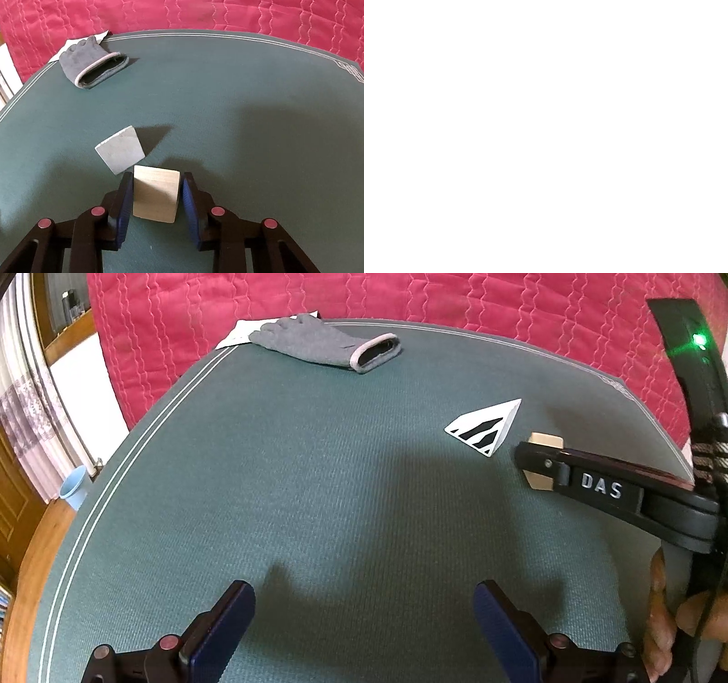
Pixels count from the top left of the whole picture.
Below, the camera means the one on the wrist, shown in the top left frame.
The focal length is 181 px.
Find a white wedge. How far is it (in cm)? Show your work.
Position in the image: (121, 150)
Edge pixels: (104, 161), (139, 140)
Span in the image = √((139 - 104)² + (161 - 140)²) = 41 px
Physical span ≈ 3.0 cm
Depth = focal length × physical span / span in the image = 181 × 3.0 / 41 = 13.2 cm
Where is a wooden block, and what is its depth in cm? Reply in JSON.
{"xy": [156, 197], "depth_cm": 10.9}
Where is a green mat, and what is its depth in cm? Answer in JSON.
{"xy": [258, 122], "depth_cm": 15.4}
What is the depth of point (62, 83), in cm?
27.5
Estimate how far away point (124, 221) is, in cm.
8.0
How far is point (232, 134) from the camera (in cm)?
15.0
